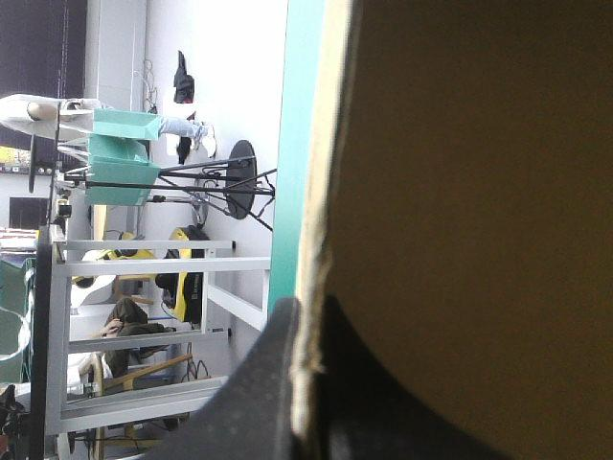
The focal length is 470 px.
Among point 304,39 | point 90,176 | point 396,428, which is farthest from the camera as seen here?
point 90,176

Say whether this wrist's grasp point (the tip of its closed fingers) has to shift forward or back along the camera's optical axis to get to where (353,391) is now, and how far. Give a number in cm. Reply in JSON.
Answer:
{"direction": "back", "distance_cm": 4.5}

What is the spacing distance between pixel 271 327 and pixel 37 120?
8.148ft

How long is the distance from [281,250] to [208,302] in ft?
8.448

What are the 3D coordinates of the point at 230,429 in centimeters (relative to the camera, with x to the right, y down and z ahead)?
(-1.0, 3.0, 6.5)

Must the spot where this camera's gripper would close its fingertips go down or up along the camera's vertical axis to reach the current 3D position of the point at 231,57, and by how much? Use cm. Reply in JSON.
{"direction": "up", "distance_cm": 95.8}

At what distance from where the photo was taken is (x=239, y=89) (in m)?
2.841

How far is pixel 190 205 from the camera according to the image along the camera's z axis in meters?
3.535

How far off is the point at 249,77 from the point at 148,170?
3.015ft

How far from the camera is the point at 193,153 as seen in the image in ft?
11.478

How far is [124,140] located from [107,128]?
9.2 cm

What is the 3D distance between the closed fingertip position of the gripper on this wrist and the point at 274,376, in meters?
0.040

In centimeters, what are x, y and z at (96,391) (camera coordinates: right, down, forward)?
(-118.0, 106.0, 273.7)

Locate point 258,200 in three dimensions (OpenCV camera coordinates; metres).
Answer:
(-0.248, -0.031, 2.631)

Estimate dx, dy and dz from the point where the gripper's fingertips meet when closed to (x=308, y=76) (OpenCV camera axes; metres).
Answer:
(0.006, -0.180, 0.421)

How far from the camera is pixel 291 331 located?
0.097 m

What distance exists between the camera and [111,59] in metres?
3.763

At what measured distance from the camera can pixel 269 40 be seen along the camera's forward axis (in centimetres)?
247.3

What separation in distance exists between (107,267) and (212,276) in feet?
4.665

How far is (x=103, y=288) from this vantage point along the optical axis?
361.4cm

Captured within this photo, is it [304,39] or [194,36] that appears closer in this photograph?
[304,39]

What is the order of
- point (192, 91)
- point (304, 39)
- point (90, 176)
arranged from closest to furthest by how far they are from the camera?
point (304, 39) → point (90, 176) → point (192, 91)

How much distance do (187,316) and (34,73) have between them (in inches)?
85.18

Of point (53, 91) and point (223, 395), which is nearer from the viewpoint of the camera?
point (223, 395)

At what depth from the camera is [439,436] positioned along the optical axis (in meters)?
0.062

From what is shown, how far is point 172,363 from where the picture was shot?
132.24 inches
